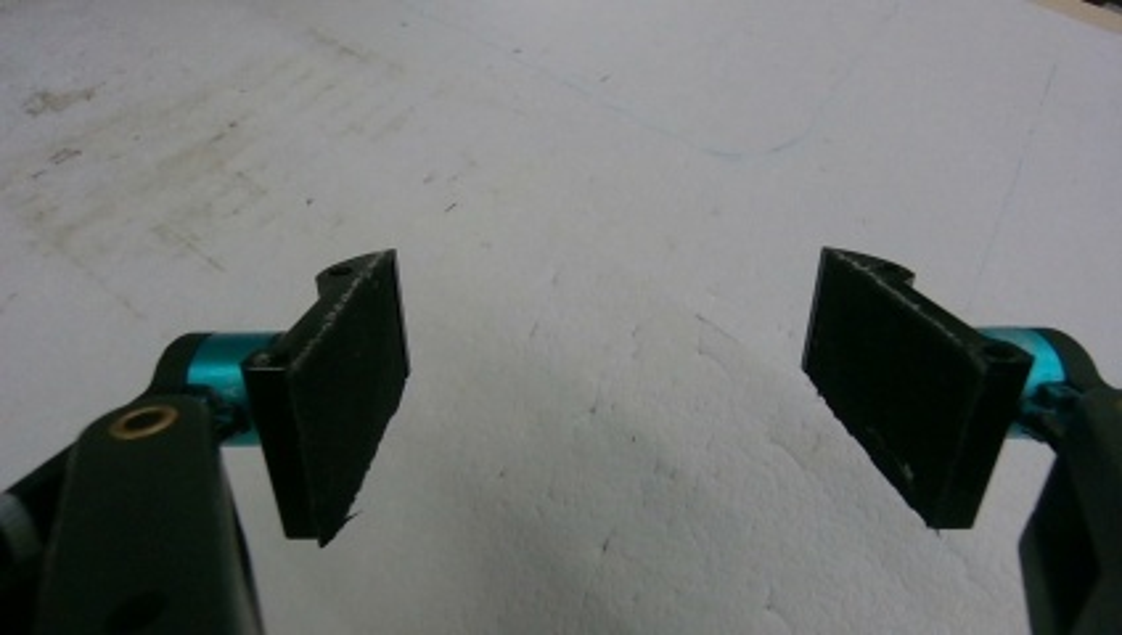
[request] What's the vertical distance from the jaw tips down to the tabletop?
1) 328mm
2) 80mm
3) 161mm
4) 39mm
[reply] 4
